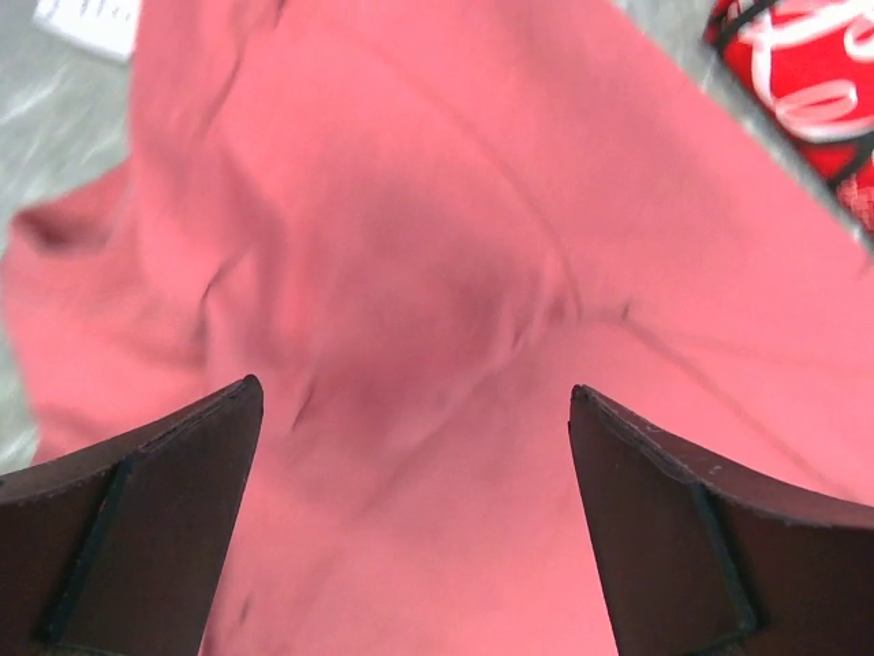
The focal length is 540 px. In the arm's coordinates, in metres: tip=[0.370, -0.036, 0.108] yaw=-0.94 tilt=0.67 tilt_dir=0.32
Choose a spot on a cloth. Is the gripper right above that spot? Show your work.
Cloth: at (429, 215)
Where the gripper would land: (373, 317)
Offset right in the picture ~ 0.024 m
Offset up in the picture ~ 0.045 m
Picture right, in the arm's axes = (cos(yaw), sin(yaw)) = (cos(-0.94), sin(-0.94)) = (0.590, -0.808)
Picture up, in the arm's axes = (-sin(yaw), cos(yaw)) = (0.808, 0.590)
Move = offset right * picture right + offset up * picture up = 0.024 * (0.590, -0.808) + 0.045 * (0.808, 0.590) = (0.051, 0.007) m
Goal = tip + move = (0.370, -0.036) + (0.051, 0.007) = (0.421, -0.029) m
Distance to move = sqrt(0.051**2 + 0.007**2) = 0.051 m
Lined up (within 0.02 m)? 0.051 >= 0.02, so no
